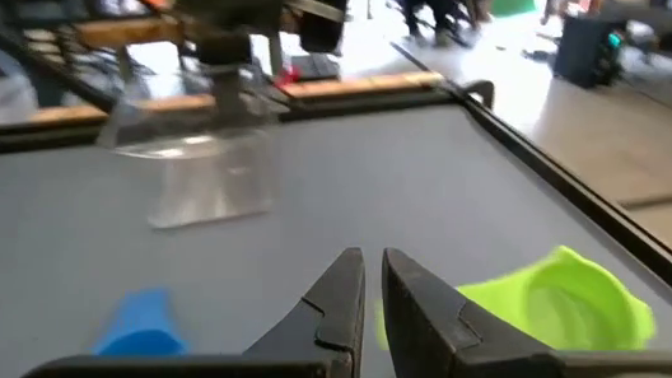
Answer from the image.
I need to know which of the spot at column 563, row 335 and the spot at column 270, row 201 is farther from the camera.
The spot at column 270, row 201
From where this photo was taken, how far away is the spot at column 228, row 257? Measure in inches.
15.5 in
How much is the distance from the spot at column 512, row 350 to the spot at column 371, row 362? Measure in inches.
9.9 in
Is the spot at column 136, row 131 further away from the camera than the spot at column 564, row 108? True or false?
False
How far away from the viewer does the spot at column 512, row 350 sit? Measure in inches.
2.3 in
